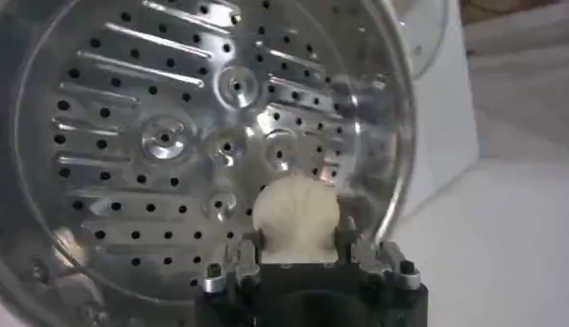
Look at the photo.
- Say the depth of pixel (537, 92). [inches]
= 32.7
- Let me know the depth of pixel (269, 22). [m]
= 0.252
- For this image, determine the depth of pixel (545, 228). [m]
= 0.451
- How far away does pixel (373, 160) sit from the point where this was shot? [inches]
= 11.0
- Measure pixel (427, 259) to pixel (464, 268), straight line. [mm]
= 57
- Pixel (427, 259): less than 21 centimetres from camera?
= no
